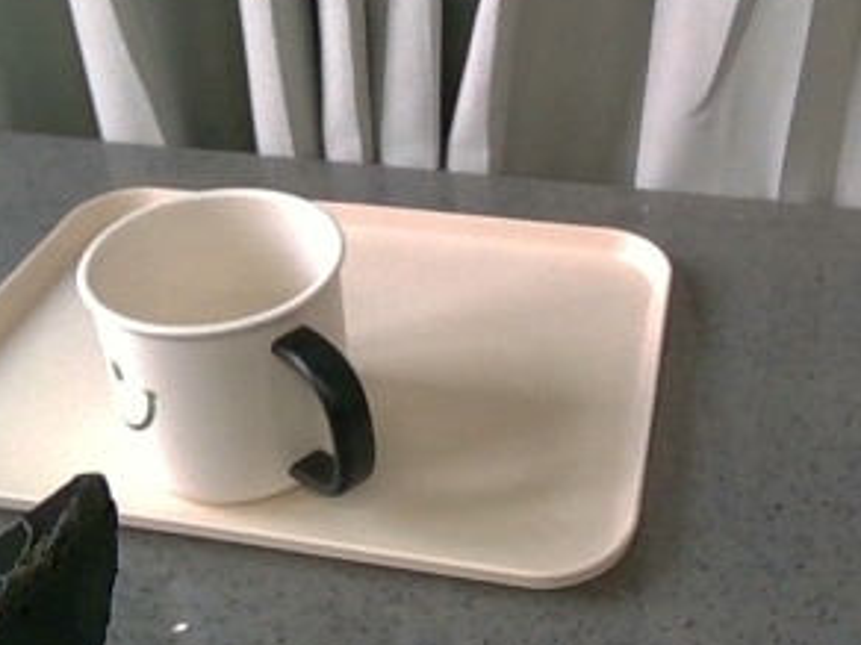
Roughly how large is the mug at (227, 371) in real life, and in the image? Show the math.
Actual size ≈ 12.1 cm
Opposite edges: (199, 191), (248, 499)
Size in the image = √((248 − 199)² + (499 − 191)²) = 312 px
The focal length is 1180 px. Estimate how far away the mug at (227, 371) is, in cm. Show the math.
Distance = focal length × actual size / size in the image = 1180 × 12.1 / 312 = 45.8 cm
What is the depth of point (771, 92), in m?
0.581
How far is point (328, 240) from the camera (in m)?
0.441
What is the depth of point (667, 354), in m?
0.518
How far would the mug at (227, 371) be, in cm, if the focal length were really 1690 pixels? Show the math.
Distance = focal length × actual size / size in the image = 1690 × 12.1 / 312 = 65.5 cm
